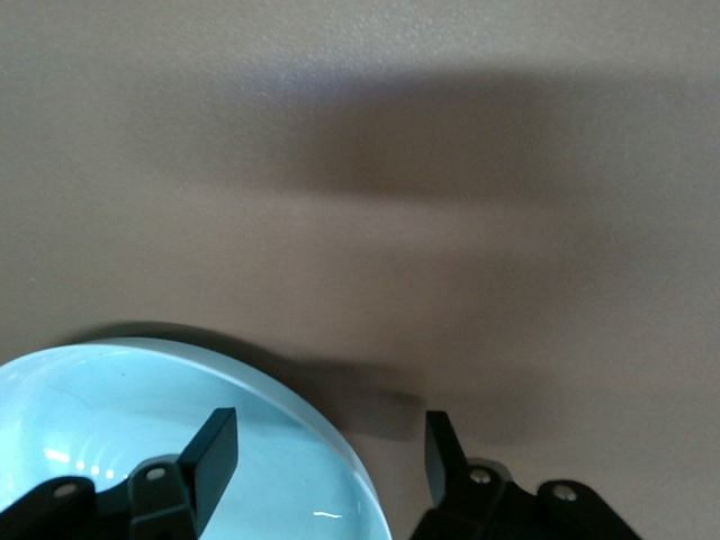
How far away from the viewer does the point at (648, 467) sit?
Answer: 6.1 in.
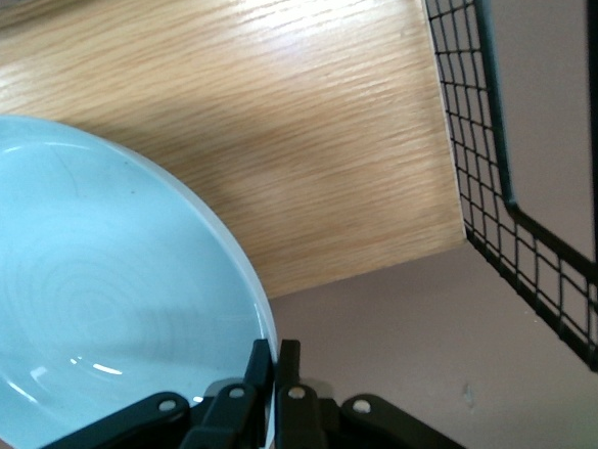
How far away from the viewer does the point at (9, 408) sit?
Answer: 7.9 in.
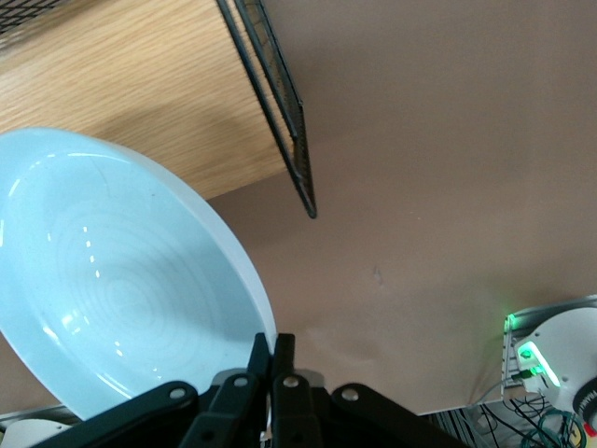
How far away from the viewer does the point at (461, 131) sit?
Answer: 17.1 in.
